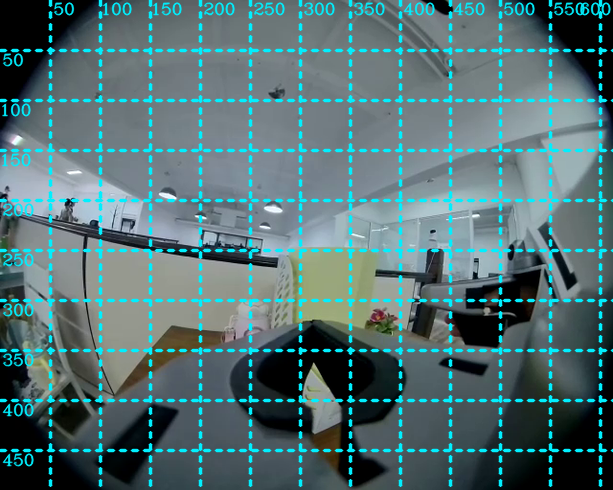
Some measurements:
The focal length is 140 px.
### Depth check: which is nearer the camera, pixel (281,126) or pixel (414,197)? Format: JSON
{"estimate": "pixel (281,126)"}

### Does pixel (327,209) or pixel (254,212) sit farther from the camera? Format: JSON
{"estimate": "pixel (254,212)"}

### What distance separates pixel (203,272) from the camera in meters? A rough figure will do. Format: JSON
{"estimate_m": 0.4}

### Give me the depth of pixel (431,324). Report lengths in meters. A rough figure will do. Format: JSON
{"estimate_m": 1.1}

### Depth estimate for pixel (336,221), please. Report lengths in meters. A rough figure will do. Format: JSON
{"estimate_m": 3.6}

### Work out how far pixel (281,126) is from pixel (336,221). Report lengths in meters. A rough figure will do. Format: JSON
{"estimate_m": 2.5}

